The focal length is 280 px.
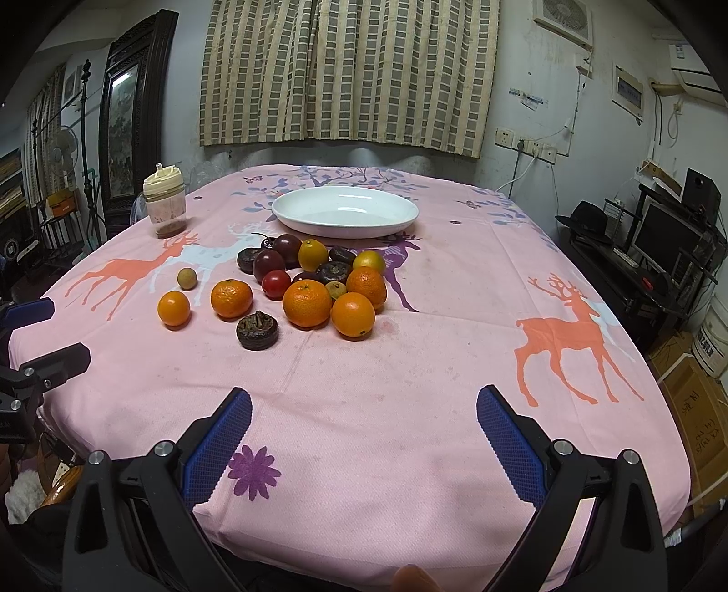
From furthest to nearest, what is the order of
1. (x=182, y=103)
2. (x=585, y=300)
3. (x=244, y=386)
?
(x=182, y=103) → (x=585, y=300) → (x=244, y=386)

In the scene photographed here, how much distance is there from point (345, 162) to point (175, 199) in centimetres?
102.2

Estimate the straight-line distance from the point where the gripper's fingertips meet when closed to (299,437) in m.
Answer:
0.063

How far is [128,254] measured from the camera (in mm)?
355

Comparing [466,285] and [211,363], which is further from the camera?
[466,285]

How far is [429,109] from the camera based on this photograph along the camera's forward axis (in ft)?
3.253

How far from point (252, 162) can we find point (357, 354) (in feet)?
4.747

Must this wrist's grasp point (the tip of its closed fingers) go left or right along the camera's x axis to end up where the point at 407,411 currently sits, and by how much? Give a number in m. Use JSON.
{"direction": "right", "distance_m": 0.028}

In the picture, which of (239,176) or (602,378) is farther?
(239,176)

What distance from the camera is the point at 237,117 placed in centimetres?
104.2

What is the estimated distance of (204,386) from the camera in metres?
0.183

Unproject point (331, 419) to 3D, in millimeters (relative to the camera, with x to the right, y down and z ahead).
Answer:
(-22, 71, 173)

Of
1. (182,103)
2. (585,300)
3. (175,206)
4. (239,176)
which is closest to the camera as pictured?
(585,300)

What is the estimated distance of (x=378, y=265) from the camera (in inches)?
12.16

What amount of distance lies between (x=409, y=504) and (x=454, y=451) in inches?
1.94

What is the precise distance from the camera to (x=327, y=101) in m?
0.933

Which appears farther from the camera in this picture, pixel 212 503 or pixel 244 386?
pixel 244 386

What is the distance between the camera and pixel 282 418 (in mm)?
163

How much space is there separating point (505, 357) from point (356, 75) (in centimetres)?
130.5

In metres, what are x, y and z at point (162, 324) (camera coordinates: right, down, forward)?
(-0.213, 0.014, 0.237)

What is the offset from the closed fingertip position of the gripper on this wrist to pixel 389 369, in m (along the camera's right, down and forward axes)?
(0.018, 0.010, 0.090)

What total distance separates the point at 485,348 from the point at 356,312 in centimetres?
12.6

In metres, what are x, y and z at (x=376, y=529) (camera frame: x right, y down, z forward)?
(0.006, 0.114, 0.113)

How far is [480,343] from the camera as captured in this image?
251 millimetres

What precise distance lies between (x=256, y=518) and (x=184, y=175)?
67.63 inches

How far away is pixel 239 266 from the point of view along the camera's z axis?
1.114ft

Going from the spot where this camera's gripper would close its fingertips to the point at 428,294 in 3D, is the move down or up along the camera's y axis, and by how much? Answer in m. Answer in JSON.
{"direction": "up", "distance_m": 0.054}
